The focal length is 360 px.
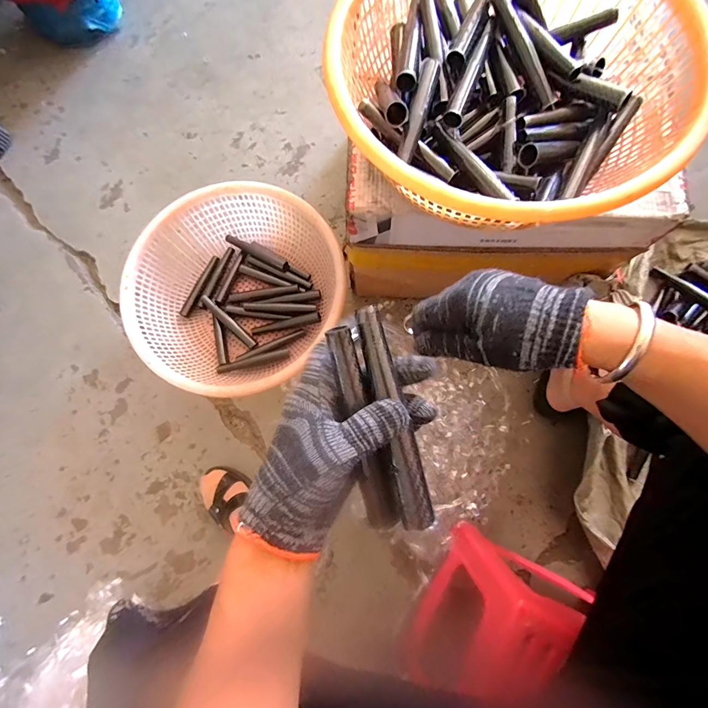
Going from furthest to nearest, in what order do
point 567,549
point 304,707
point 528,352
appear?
1. point 567,549
2. point 304,707
3. point 528,352

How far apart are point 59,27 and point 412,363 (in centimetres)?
127.1

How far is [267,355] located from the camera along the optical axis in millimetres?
738

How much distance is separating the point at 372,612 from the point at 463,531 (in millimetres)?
229

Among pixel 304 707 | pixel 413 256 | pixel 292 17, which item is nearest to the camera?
pixel 304 707

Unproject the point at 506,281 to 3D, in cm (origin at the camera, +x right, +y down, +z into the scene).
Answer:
(11.2, -5.3, 26.4)

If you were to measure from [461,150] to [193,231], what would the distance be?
1.816 feet

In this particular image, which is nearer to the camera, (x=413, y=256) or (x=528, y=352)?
(x=528, y=352)

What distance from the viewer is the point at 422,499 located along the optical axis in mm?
234

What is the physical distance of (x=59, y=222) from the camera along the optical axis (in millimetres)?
826

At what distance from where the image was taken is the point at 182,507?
2.282 ft

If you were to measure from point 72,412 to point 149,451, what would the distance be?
186 millimetres

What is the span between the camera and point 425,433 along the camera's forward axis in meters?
0.67

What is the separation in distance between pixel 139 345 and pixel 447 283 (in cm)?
56.5

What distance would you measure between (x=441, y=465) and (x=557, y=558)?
268 mm

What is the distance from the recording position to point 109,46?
3.014ft

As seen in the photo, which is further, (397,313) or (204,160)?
(204,160)

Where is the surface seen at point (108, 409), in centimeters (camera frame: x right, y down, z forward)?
(-50.3, 11.4, 73.7)

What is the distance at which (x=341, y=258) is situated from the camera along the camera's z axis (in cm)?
65.7

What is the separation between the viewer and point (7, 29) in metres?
0.93

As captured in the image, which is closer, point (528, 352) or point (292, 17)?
point (528, 352)

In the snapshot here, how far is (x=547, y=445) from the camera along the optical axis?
68.7 centimetres

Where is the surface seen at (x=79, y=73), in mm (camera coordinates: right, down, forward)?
(-694, -711, 910)
